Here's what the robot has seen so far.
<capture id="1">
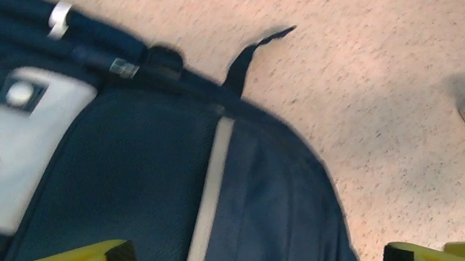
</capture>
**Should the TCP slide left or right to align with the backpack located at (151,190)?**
left

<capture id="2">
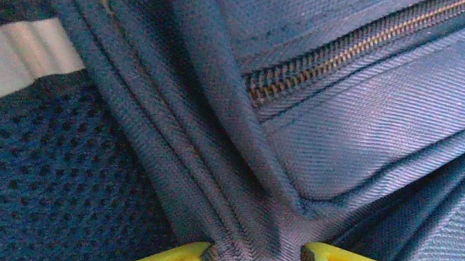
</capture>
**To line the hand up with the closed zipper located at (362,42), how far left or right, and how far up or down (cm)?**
2.7 centimetres right, then 5.6 centimetres up

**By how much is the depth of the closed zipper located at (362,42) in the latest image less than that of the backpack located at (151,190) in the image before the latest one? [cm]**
12.4 centimetres

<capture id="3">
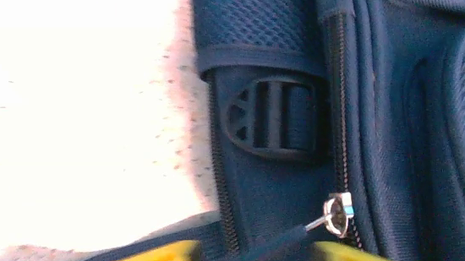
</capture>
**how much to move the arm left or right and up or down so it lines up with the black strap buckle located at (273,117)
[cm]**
0.6 centimetres right, then 2.0 centimetres up

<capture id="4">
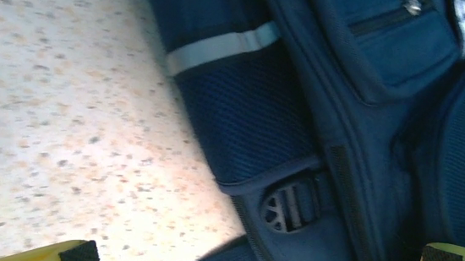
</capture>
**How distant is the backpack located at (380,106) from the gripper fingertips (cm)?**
12.7 centimetres

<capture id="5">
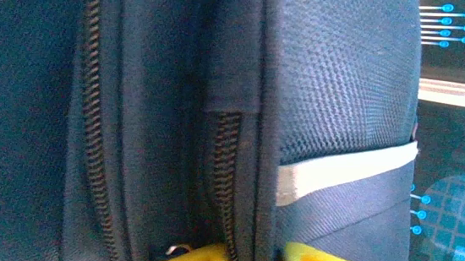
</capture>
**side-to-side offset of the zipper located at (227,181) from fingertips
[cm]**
0.7 centimetres left

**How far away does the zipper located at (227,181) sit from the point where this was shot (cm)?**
8.3 centimetres

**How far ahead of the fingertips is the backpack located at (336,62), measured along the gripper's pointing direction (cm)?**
3.3 centimetres

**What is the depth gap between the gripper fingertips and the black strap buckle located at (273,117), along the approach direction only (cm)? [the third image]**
5.4 centimetres

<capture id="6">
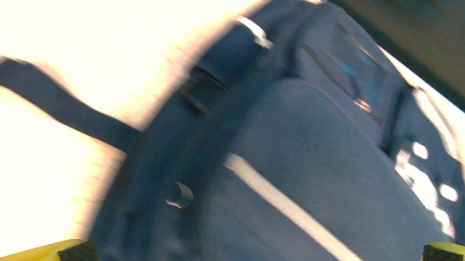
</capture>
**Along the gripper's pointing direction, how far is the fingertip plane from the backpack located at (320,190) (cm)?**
10.7 centimetres

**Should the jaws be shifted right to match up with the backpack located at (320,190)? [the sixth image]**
yes

